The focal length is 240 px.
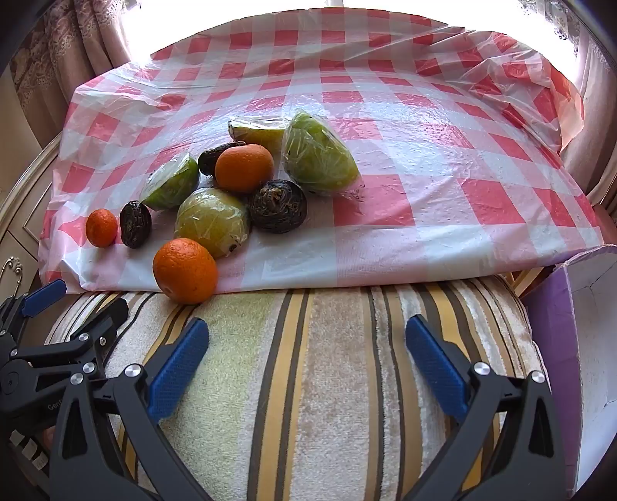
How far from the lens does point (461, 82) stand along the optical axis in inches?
13.08

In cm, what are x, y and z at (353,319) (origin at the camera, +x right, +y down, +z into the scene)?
(2.3, 3.3, 11.4)

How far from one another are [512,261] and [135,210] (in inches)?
11.73

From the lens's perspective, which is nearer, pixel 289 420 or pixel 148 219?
pixel 289 420

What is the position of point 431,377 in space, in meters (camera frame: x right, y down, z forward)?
(0.049, 0.049, 0.075)

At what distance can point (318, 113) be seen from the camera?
0.26 meters

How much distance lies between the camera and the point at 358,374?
0.290 feet

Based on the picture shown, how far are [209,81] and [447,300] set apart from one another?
23.02 inches

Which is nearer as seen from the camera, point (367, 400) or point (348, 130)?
point (367, 400)

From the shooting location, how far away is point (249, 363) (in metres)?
0.10

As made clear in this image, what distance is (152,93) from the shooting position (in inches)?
13.60

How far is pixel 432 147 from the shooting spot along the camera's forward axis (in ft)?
0.66

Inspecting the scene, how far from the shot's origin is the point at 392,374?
0.09 metres

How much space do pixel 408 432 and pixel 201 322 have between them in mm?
105

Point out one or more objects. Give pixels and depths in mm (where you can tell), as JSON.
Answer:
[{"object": "purple-and-white box", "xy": [586, 328]}, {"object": "striped towel", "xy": [328, 366], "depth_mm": 93}]

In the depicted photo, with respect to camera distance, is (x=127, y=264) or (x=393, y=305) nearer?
(x=393, y=305)

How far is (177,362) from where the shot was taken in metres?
0.08

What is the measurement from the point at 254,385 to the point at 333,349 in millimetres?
39
